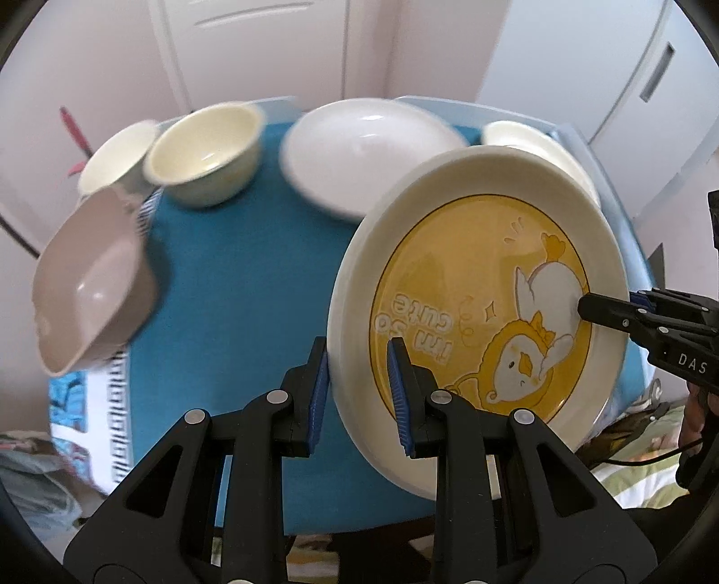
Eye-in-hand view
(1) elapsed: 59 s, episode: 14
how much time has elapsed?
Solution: 59 seconds
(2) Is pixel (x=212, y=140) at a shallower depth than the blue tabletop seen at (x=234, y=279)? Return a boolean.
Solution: false
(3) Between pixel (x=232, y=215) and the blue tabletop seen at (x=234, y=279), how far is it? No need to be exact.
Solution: 70 millimetres
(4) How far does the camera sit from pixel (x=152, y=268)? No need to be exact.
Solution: 213 millimetres
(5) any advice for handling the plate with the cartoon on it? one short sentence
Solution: grip it firmly but gently by the rim so it doesn't slip or chip.
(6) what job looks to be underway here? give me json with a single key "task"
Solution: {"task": "picking up or moving dishes on a table"}
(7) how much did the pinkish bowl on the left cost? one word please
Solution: unknown
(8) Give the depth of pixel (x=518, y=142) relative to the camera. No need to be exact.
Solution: 286 millimetres
